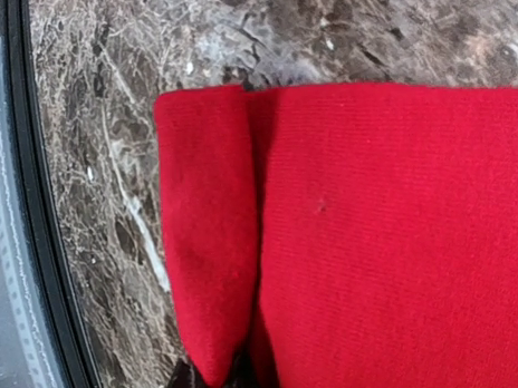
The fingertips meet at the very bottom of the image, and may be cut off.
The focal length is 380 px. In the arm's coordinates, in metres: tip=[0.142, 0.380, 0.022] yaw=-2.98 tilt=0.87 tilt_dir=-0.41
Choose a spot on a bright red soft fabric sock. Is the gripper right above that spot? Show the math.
Bright red soft fabric sock: at (373, 235)
Going straight down, the gripper lands at: (227, 371)
Gap right in the picture ≈ 0.030 m
Gap up in the picture ≈ 0.035 m
Picture right, in the arm's axes = (cos(yaw), sin(yaw)) = (cos(-2.98), sin(-2.98)) = (-0.987, -0.161)
Picture up, in the arm's axes = (-sin(yaw), cos(yaw)) = (0.161, -0.987)
Move = gap right × picture right + gap up × picture up = 0.030 × (-0.987, -0.161) + 0.035 × (0.161, -0.987) = (-0.024, -0.039) m
Target = tip + move = (0.142, 0.380) + (-0.024, -0.039) = (0.118, 0.341) m
Distance to move = √((-0.024)² + (-0.039)²) = 0.046 m
Lined up (within 0.02 m)? 0.046 ≥ 0.02, so no
